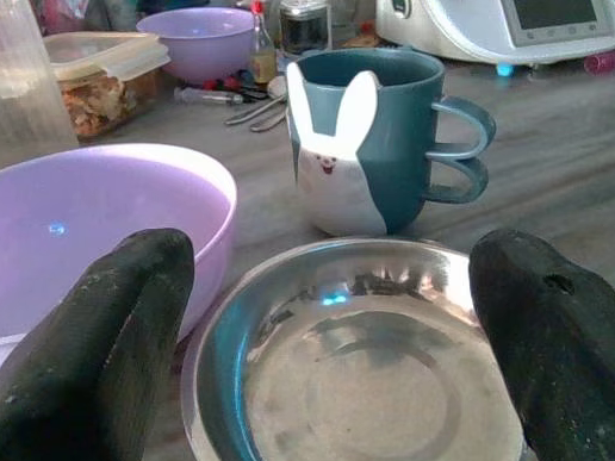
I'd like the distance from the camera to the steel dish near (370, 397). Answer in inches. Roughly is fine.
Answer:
Close to 7 inches.
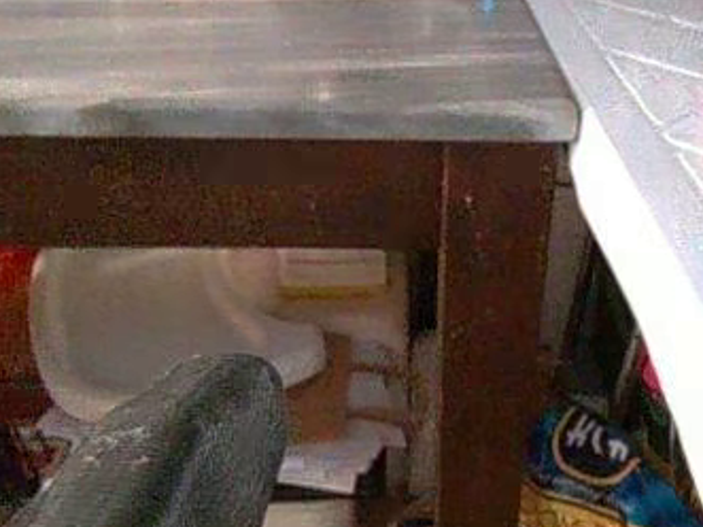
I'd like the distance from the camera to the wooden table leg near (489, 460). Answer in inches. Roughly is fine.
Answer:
Close to 23 inches.
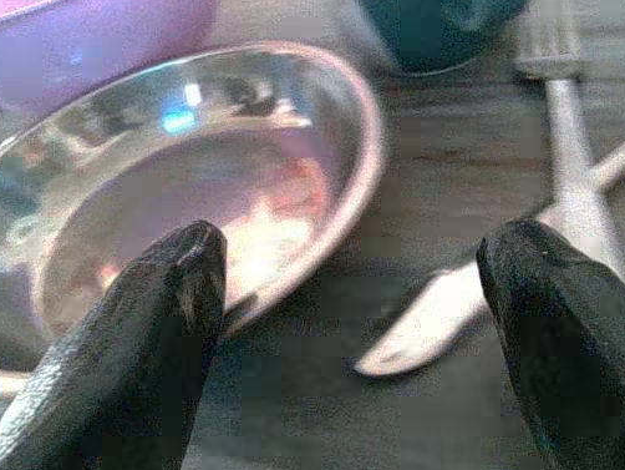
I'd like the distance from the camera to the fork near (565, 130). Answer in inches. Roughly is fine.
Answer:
Close to 6 inches.
